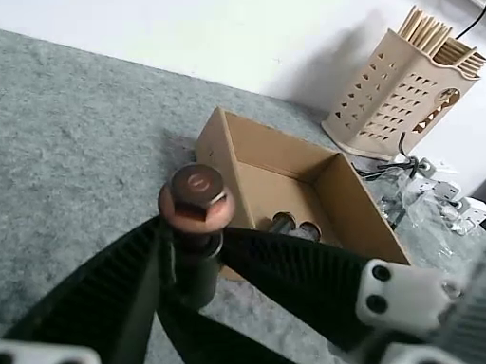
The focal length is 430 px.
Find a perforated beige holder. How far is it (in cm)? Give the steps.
Position in the image: (403, 92)
Opposite edges: (359, 155), (430, 59)
Apparent size = sqrt((430 - 359)**2 + (155 - 59)**2) = 119 px
Actual size ~ 14.9 cm
Distance = focal length * actual size / apparent size = 430 * 14.9 / 119 = 53.8 cm
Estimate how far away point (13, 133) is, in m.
0.295
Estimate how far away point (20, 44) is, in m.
0.387
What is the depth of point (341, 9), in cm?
60.8
